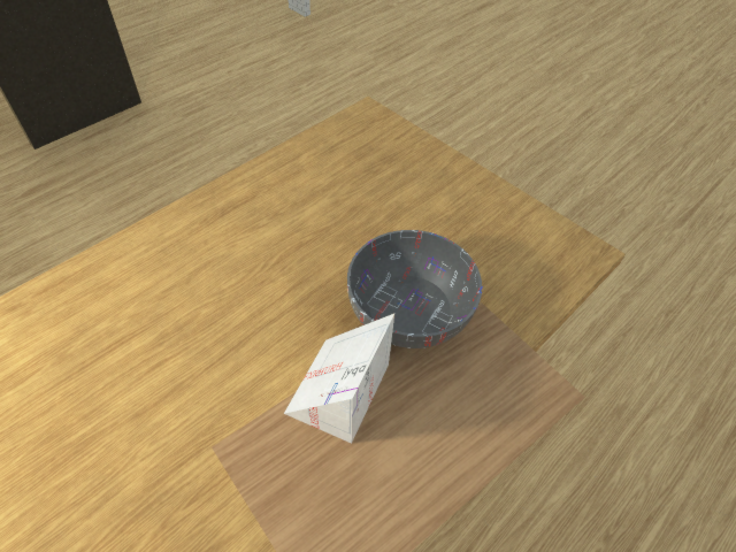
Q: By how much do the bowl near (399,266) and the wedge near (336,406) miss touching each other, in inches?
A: 0.2
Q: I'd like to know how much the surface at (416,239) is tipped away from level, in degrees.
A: 84
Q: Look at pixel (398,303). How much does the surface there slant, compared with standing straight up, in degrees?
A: 90
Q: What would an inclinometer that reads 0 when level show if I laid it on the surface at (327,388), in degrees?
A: 53
